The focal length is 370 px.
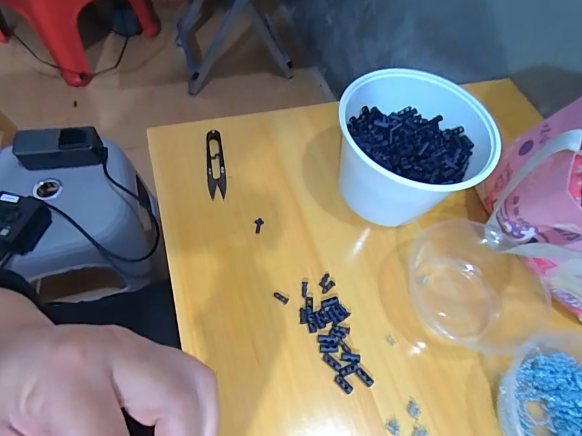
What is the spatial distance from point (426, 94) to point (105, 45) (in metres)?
1.04

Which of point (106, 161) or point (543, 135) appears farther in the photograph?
point (106, 161)

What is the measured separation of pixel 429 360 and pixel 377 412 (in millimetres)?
77

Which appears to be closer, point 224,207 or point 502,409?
point 502,409

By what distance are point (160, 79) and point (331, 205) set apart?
3.426 feet

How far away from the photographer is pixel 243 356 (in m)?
0.36

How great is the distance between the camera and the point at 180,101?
1.18 m

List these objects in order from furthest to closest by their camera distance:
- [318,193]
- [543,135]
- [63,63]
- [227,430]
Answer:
[63,63]
[318,193]
[543,135]
[227,430]

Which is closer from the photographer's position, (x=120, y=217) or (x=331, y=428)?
(x=331, y=428)

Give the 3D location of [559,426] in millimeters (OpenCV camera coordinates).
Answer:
(251, 196, 345)

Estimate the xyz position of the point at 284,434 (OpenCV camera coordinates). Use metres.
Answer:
(-0.006, 0.195, 0.332)

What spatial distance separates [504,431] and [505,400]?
27 mm

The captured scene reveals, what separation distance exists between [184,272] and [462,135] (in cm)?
35.2

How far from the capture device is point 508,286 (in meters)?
0.43

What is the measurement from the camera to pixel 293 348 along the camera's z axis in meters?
0.36

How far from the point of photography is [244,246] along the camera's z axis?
1.358 ft

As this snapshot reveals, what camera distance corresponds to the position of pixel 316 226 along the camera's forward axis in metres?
0.44

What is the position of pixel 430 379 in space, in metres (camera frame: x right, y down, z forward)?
(0.138, 0.160, 0.365)

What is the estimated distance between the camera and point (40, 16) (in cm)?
94.4

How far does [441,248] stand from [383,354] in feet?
0.46

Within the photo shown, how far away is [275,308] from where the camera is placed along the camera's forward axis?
1.255ft

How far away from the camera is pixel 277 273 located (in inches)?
15.80

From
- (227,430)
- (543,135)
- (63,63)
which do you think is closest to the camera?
(227,430)
